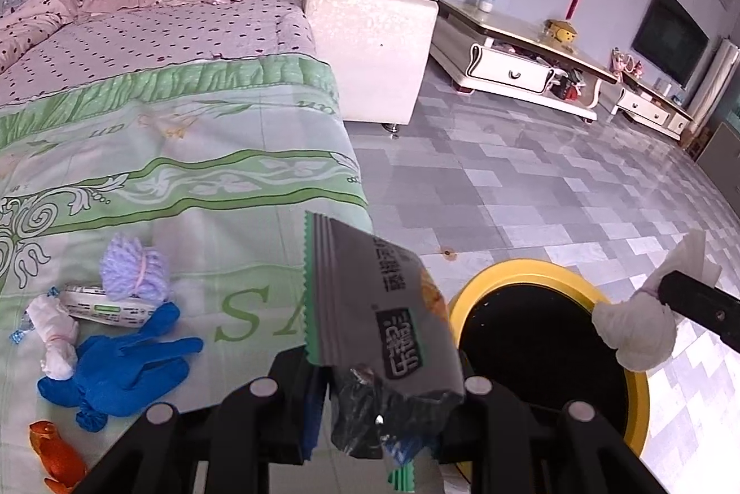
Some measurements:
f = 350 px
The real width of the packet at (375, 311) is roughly 3.8 cm.
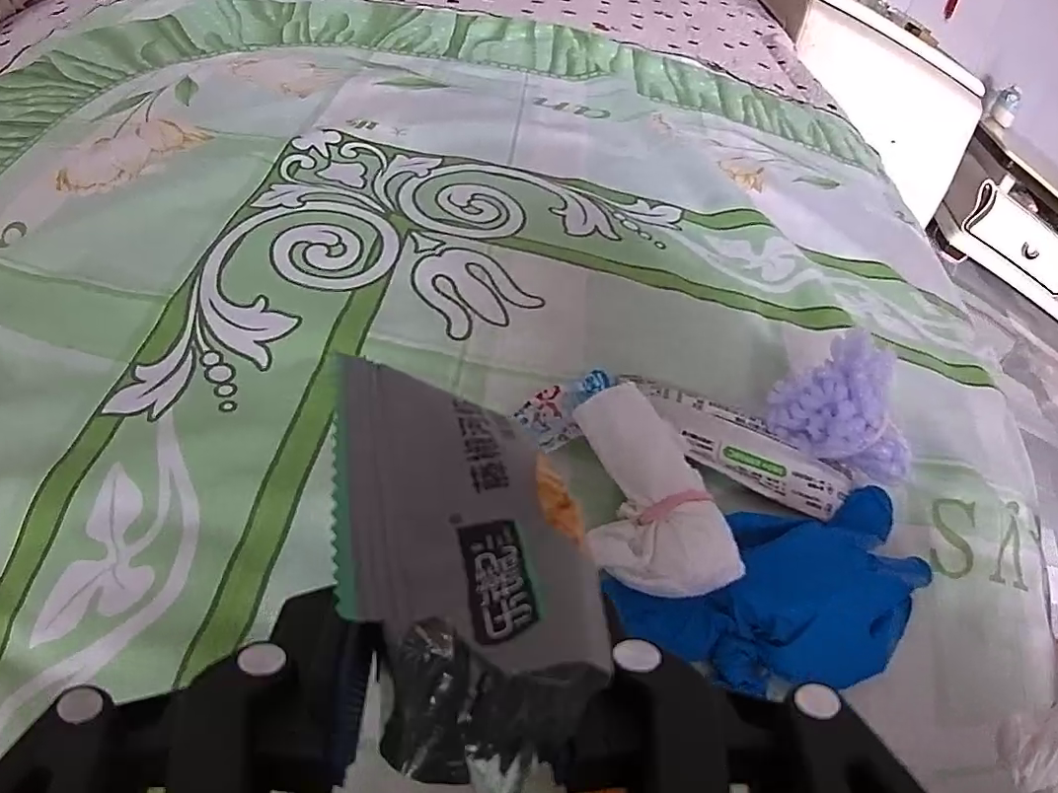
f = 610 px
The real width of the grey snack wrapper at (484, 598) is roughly 3.6 cm.
